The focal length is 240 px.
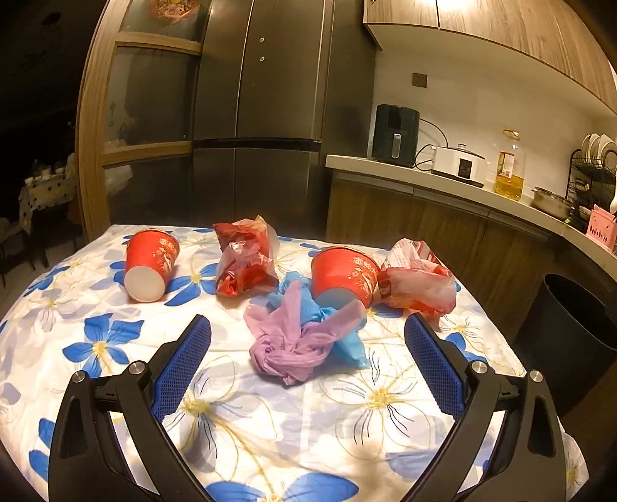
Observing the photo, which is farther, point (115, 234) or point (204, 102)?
point (204, 102)

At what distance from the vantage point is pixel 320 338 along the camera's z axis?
173 mm

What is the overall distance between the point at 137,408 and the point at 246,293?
228 millimetres

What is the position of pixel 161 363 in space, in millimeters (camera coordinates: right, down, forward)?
(-53, 41, 69)

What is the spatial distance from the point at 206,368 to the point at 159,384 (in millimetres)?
126

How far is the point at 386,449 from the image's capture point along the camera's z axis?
0.389ft

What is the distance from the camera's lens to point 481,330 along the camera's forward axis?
0.248 metres

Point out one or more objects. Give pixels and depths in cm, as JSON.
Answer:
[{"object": "red paper cup", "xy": [347, 274], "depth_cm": 23.5}, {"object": "blue-flower cloth", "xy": [239, 417], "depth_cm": 13.5}, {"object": "blue bag", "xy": [347, 344], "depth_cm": 18.0}, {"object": "red crumpled bag", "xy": [247, 259], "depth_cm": 24.4}, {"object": "pink bag", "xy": [289, 348], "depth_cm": 17.1}, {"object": "red-and-white wrapper", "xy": [417, 282], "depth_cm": 23.8}]

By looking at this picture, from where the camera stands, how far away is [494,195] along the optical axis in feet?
1.956

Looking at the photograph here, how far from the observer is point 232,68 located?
0.766 m

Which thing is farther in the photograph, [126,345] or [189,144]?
[189,144]

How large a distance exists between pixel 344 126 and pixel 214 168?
24.34 inches

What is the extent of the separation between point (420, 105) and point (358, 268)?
128.8 centimetres

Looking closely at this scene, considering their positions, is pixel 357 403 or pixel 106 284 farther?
pixel 106 284

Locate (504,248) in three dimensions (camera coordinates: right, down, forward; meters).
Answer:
(0.709, -0.014, 0.635)

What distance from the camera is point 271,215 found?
925 millimetres

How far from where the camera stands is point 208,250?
0.365 meters

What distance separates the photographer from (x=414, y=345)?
9.7 cm
